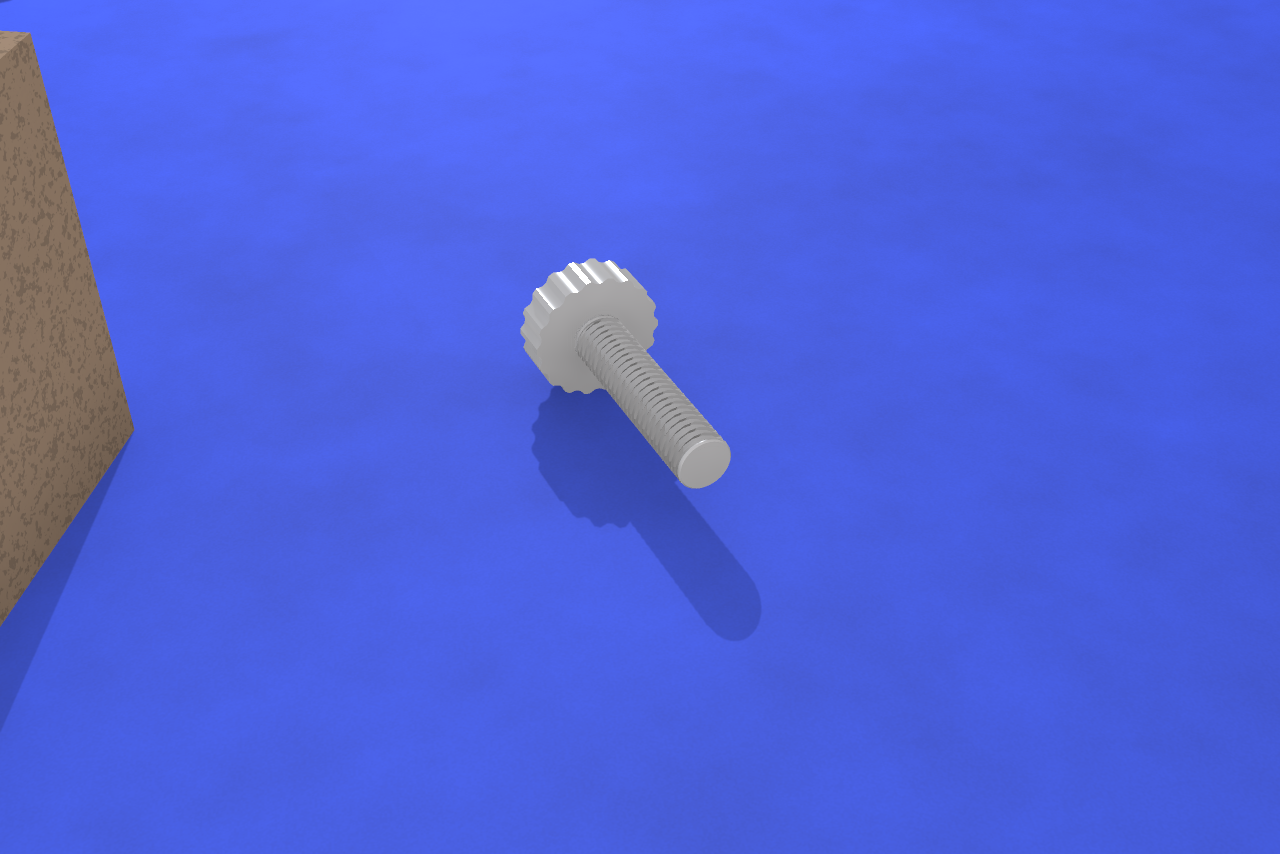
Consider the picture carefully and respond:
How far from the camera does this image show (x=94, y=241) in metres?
0.525

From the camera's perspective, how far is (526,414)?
1.465 feet

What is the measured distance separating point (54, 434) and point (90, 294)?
0.039 metres

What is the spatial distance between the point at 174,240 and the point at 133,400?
0.092 meters

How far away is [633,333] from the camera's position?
1.471 feet

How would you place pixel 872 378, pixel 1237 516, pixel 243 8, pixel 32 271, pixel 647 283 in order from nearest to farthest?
pixel 32 271 → pixel 1237 516 → pixel 872 378 → pixel 647 283 → pixel 243 8

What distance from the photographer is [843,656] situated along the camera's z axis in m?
0.370

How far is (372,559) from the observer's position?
39.8cm

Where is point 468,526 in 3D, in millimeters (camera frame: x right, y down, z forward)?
(-45, 26, 408)

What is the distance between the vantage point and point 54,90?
618mm

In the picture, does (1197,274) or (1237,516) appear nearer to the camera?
(1237,516)

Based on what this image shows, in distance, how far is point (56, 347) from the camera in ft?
1.293

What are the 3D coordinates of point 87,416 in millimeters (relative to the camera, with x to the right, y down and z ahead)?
(-148, -3, 414)

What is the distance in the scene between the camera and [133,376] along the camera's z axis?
0.463 meters

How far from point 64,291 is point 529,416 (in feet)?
0.426

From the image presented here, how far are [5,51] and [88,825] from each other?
178 mm

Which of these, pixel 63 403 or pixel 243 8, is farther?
pixel 243 8
